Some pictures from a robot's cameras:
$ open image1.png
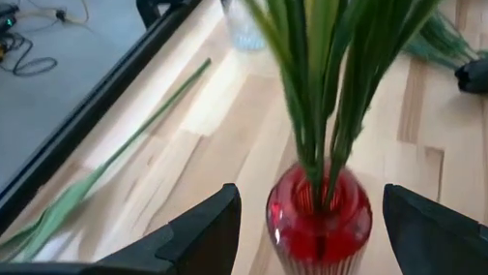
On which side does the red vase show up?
right

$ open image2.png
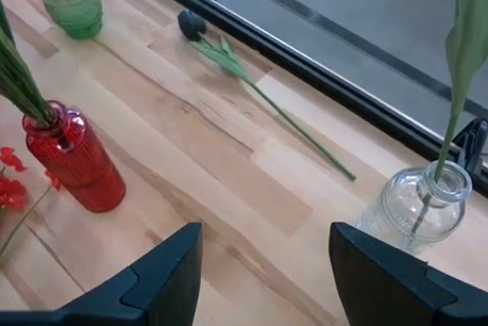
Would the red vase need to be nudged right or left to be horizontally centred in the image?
right

